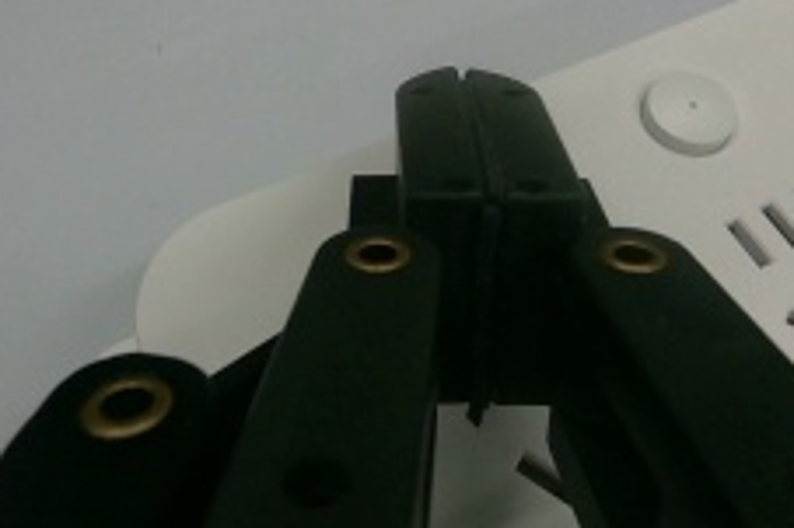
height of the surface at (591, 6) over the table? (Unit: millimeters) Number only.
0
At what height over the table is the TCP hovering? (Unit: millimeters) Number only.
33
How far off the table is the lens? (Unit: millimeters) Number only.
127
